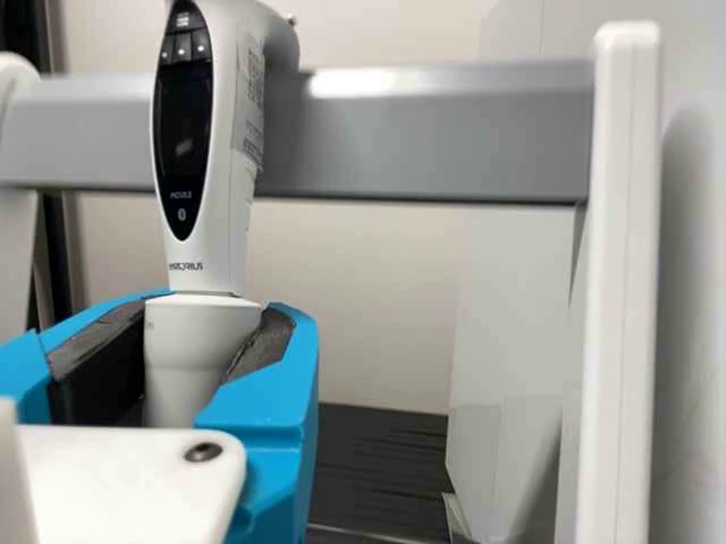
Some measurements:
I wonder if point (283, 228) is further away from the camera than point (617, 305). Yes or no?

yes

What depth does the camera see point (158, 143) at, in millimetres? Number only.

129

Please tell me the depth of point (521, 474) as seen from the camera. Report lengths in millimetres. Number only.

309

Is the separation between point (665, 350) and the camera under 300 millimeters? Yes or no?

yes

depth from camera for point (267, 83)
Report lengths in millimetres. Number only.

190

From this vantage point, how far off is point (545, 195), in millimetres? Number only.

170

